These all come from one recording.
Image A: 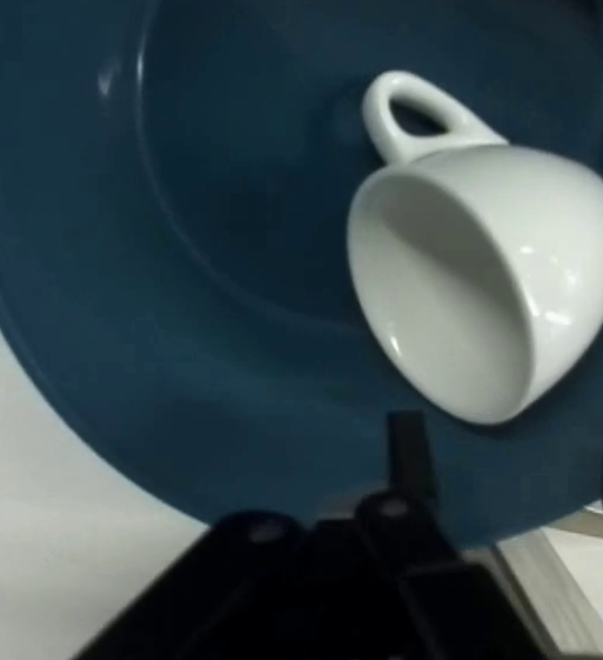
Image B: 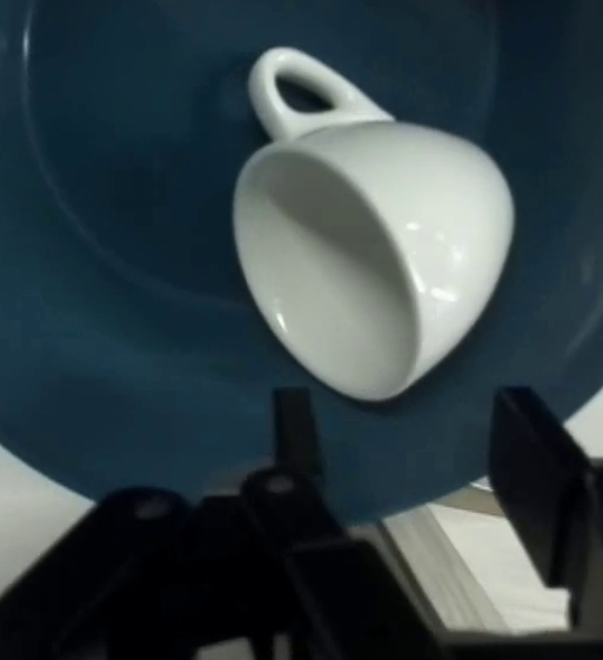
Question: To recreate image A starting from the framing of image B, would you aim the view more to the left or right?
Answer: left

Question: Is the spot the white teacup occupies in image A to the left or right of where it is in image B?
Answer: right

